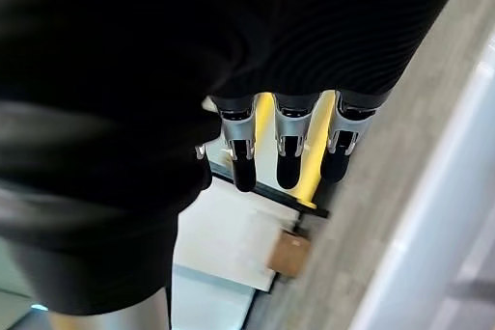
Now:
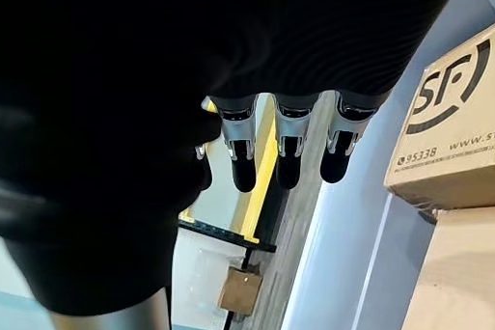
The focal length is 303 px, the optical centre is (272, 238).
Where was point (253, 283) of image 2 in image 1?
[302, 247]
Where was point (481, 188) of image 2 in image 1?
out of view
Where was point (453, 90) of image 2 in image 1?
out of view
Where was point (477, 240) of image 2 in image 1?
out of view
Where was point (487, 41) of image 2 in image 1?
out of view
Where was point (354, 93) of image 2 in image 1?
on the gripper
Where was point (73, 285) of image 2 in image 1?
on the gripper
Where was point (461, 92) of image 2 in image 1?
out of view
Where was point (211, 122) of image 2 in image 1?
on the gripper
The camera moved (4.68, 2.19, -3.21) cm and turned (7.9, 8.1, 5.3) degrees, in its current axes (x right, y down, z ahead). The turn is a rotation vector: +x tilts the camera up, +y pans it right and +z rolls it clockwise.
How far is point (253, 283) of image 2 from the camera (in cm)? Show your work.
Match in image 1: (302, 247)
Lens distortion: small
Corrected for the turn = (302, 247) rotated by (-7.9, -8.1, -5.3) degrees = (262, 288)
Disparity in x = 262 - 253 = 9 px, too small to triangulate
Estimated depth: about 144.3 cm
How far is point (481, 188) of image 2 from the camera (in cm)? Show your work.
Match in image 1: out of view, so can't triangulate
Estimated depth: about 26.0 cm
